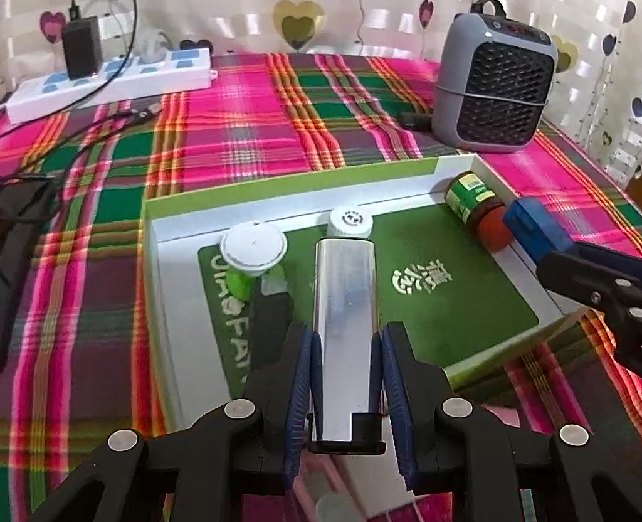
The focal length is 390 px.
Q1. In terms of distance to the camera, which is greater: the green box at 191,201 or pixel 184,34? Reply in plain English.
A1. It's pixel 184,34.

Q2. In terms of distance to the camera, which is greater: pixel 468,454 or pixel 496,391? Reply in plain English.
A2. It's pixel 496,391.

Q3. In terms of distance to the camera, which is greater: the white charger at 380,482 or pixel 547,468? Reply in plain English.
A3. It's the white charger at 380,482.

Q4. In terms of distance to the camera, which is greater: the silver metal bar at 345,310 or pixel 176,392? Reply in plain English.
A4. It's pixel 176,392.

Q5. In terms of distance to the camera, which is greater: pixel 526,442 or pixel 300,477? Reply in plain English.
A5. It's pixel 300,477.

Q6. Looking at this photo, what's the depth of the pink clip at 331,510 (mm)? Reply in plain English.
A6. I'd estimate 126 millimetres.

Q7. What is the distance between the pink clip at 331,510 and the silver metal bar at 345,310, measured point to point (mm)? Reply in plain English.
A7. It's about 79 millimetres.

